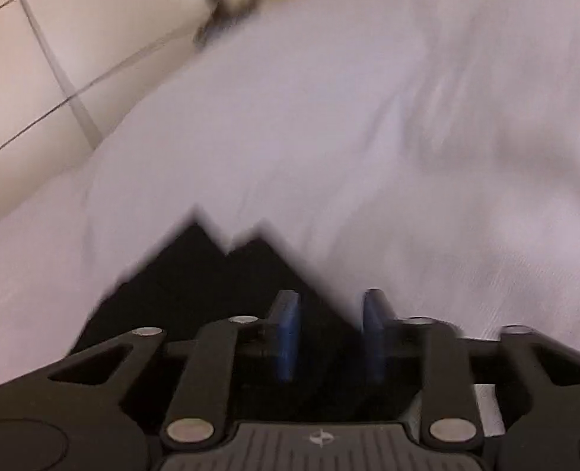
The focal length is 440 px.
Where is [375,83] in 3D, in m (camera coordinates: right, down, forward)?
(0.090, -0.163, 0.448)

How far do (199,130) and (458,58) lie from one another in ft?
0.960

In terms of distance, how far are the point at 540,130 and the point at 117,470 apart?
0.905 feet

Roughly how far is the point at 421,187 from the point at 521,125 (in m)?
0.081

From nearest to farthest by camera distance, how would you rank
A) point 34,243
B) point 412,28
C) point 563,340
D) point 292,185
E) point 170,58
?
point 563,340, point 292,185, point 412,28, point 34,243, point 170,58

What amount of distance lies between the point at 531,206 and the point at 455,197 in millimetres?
54

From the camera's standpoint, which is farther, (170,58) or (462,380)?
(170,58)

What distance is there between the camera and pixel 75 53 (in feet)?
6.250

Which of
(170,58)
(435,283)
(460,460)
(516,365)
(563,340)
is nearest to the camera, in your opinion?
(460,460)

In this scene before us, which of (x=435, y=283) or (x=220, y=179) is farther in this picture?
(x=220, y=179)

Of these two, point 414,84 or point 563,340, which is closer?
point 563,340

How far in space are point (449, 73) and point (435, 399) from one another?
36.5 centimetres

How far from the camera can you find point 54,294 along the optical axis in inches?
19.02

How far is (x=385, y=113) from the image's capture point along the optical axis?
409 mm

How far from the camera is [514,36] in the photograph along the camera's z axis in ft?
1.010

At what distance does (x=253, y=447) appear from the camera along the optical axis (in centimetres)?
5.7

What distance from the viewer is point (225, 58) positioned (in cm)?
66.9

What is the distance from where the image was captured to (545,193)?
0.209m

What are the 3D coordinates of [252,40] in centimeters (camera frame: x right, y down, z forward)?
(-7.0, -33.4, 70.4)

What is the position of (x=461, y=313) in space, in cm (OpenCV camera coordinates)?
(7.5, 3.6, 18.3)

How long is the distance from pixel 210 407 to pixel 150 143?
0.518 metres

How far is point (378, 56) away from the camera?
1.563ft

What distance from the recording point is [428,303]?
199mm
